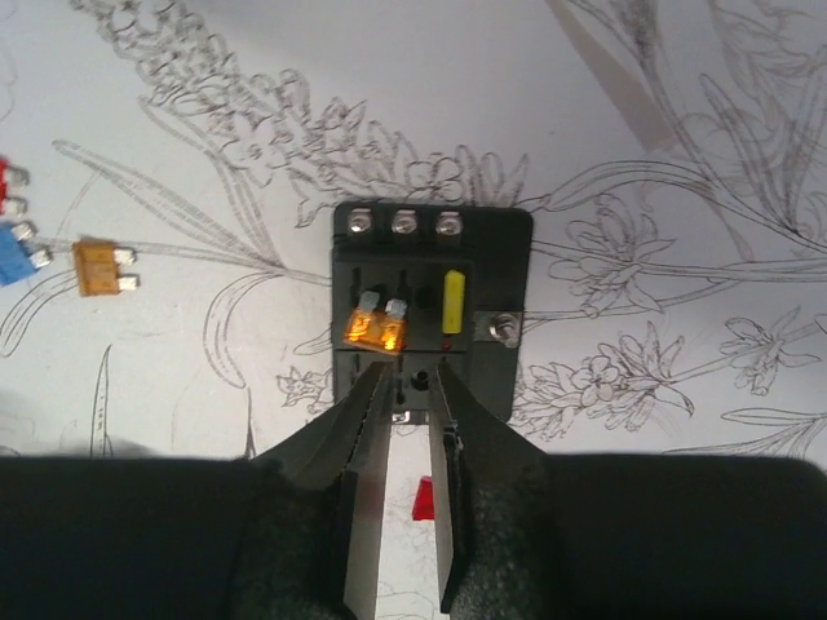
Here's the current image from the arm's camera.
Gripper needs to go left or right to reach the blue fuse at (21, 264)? Left.
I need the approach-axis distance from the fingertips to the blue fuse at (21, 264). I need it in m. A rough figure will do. 0.04 meters.
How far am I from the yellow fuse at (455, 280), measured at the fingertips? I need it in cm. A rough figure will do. 4 centimeters.
